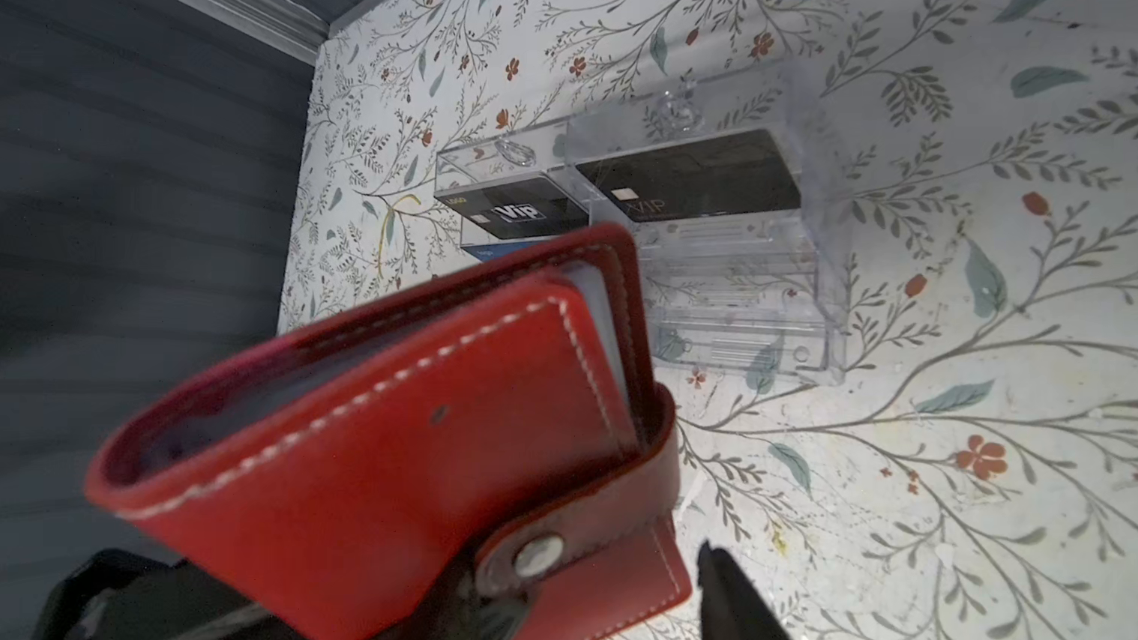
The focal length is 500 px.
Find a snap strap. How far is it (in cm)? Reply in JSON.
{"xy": [537, 556], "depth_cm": 9.3}
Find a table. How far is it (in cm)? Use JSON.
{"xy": [991, 396], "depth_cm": 20.0}
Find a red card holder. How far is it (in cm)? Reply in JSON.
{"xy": [406, 474], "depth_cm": 7.3}
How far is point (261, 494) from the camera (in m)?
0.065
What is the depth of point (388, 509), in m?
0.076
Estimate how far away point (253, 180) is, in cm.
65.6
